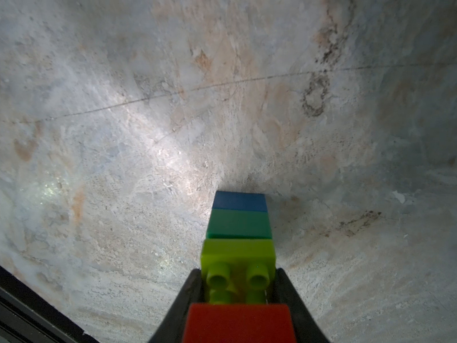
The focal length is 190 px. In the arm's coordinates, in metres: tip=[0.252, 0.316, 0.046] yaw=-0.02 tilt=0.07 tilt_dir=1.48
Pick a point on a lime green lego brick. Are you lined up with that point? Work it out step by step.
Lime green lego brick: at (237, 262)
Where the gripper would land: (233, 279)
Gap right in the image ≈ 0.002 m
Gap up in the image ≈ 0.019 m
Image right, in the arm's axes = (cos(yaw), sin(yaw)) = (cos(-0.02), sin(-0.02)) = (1.000, -0.020)
Image up, in the arm's axes = (-sin(yaw), cos(yaw)) = (0.020, 1.000)
Move = gap right × image right + gap up × image up = 0.002 × (1.000, -0.020) + 0.019 × (0.020, 1.000) = (0.002, 0.019) m
Target = tip + move = (0.252, 0.316) + (0.002, 0.019) = (0.254, 0.335) m
Distance to move = √(0.002² + 0.019²) = 0.019 m
Lined up (within 0.02 m)? 0.019 < 0.02, so yes
